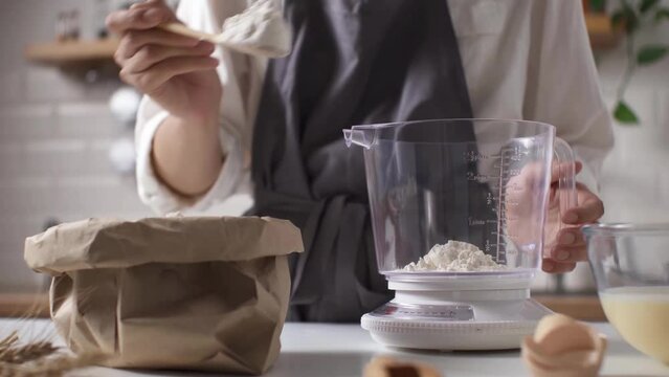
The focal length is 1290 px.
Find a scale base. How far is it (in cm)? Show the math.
Pixel: (451, 326)
Endpoints: (363, 326), (550, 313)
Size in pixels = √((550 − 363)² + (326 − 313)²) = 187 px
Physical size ≈ 16.0 cm
Depth = focal length × physical size / size in pixels = 1290 × 16.0 / 187 = 110.4 cm
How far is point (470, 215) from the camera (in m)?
1.17
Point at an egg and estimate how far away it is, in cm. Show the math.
Pixel: (562, 335)
Endpoints: (535, 330), (594, 339)
Size in pixels = √((594 − 535)² + (339 − 330)²) = 60 px
Physical size ≈ 4.2 cm
Depth = focal length × physical size / size in pixels = 1290 × 4.2 / 60 = 90.3 cm
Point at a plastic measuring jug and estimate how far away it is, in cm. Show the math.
Pixel: (463, 189)
Endpoints: (369, 189), (574, 189)
Size in pixels = 574 − 369 = 205 px
Physical size ≈ 18.6 cm
Depth = focal length × physical size / size in pixels = 1290 × 18.6 / 205 = 117.0 cm
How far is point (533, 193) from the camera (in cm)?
116.9
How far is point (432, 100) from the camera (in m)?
1.48
